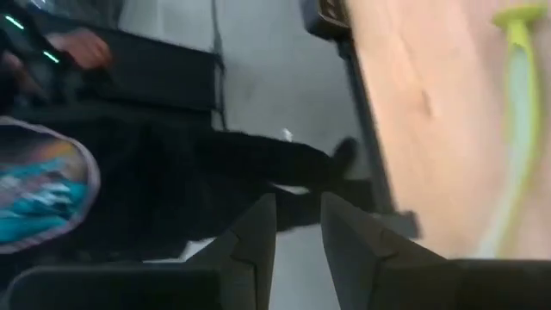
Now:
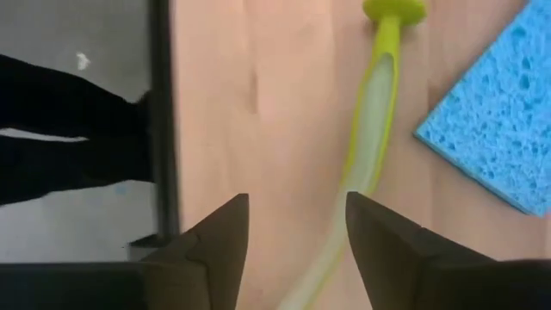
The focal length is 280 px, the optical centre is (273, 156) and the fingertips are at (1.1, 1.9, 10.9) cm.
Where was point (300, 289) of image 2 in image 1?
[492, 226]
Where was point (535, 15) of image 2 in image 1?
out of view
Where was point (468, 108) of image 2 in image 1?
out of view
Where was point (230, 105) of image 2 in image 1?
[412, 118]
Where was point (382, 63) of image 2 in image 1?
[514, 52]
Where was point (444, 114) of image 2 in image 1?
out of view
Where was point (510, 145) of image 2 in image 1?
out of view
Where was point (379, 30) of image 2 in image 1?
[507, 32]
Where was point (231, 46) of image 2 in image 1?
[404, 83]
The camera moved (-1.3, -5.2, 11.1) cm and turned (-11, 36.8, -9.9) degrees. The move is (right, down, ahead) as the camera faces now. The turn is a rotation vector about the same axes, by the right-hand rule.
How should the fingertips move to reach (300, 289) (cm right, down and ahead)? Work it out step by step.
Match in image 1: (492, 226)
Lens distortion: small
With the camera's turn undone = (492, 226) rotated by (11, -36.8, 9.9) degrees = (270, 176)
Parallax in y = 176 - 289 = -113 px
Pixels from centre = 176 - 156 = 20 px
Depth = (focal length * move down - pixels from centre * move ahead) / parallax = (280 * (-5.2) - 20 * 11.1) / (-113) = (-1456 - 222) / (-113) = -1678 / (-113) = 14.8 cm
Right of the camera = (x - centre x) * depth / focal length = (300 - 273) * 14.8 / 280 = 1.4 cm
Down from the camera = (y - centre y) * depth / focal length = (289 - 156) * 14.8 / 280 = 7.0 cm
From the fingertips = (right, down, depth) - fingertips = (1.4, 7.0, 14.8) - (1.1, 1.9, 10.9) = (0.3, 5.1, 3.9) cm
Would the fingertips close on that exact spot? no
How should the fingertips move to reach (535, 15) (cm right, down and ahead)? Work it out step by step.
Match in image 1: out of view, so can't triangulate
Estimated depth: about 11.6 cm
Right of the camera: about 11.0 cm
Down from the camera: about -5.9 cm
From the fingertips = (right, down, depth) - fingertips = (11.0, -5.9, 11.6) - (1.1, 1.9, 10.9) = (9.9, -7.8, 0.7) cm
Would the fingertips close on that exact spot? no
